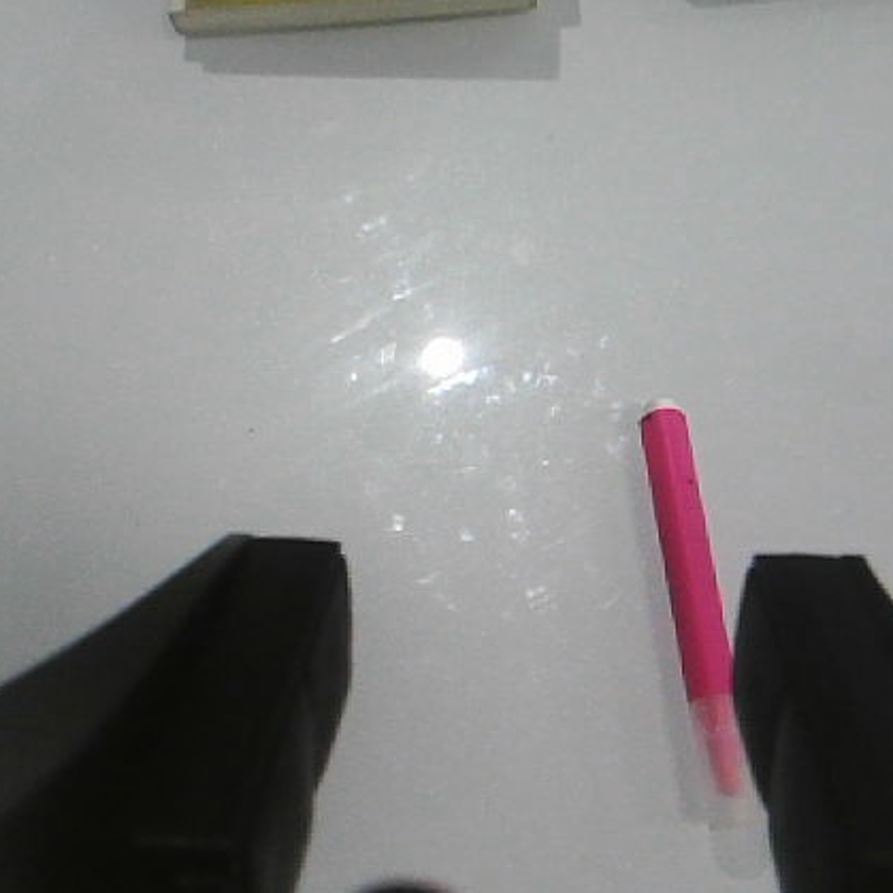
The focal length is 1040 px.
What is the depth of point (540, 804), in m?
0.304
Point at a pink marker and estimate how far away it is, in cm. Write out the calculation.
Pixel: (680, 514)
Edges: (661, 402), (734, 820)
Span in pixels = sqrt((734 - 661)^2 + (820 - 402)^2) = 424 px
Physical span ≈ 12.6 cm
Distance = focal length * physical span / span in pixels = 1040 * 12.6 / 424 = 30.9 cm
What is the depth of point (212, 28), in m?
0.441
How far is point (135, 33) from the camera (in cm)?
45.0
